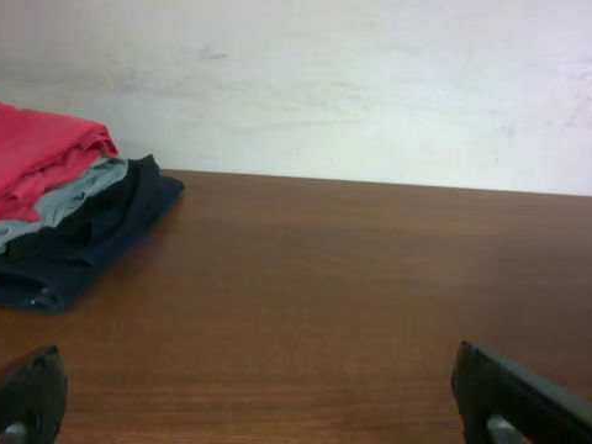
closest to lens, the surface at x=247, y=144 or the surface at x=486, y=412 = surface at x=486, y=412
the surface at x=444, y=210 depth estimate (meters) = 0.59
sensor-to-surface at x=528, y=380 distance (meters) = 0.08
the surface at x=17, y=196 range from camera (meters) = 0.33
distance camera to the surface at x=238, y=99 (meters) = 0.57
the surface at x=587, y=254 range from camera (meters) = 0.52
